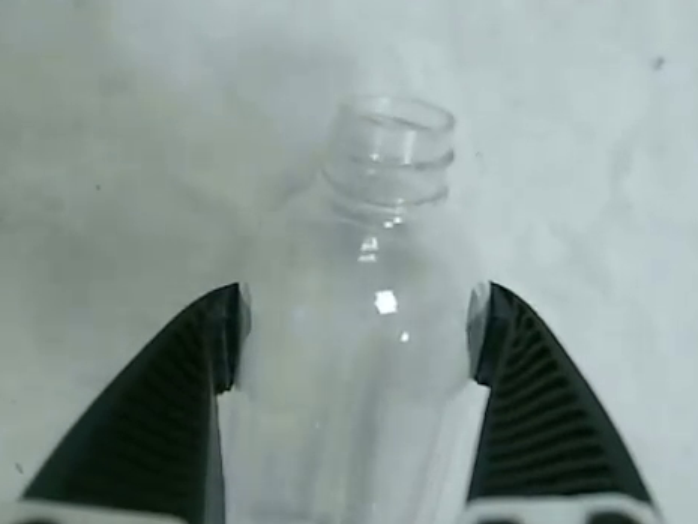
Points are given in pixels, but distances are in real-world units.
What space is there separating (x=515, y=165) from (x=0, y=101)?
0.113m

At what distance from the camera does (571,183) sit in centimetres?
15.2

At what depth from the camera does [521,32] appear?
0.460ft

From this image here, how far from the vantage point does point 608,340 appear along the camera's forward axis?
6.47 inches

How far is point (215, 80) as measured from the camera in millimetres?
145

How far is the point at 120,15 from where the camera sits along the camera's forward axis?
141 millimetres

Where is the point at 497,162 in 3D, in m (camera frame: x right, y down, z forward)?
(0.033, -0.022, 0.149)

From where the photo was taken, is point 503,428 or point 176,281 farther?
point 176,281

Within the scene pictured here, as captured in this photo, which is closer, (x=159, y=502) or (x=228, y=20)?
(x=159, y=502)

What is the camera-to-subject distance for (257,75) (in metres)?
0.144

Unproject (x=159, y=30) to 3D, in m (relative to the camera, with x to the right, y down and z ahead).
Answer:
(-0.039, -0.048, 0.141)

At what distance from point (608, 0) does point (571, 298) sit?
0.067 meters

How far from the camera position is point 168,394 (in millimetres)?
105

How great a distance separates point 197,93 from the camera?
0.146 m

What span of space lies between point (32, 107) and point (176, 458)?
93 millimetres

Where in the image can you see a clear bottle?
(380,219)

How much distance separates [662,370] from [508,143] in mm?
70
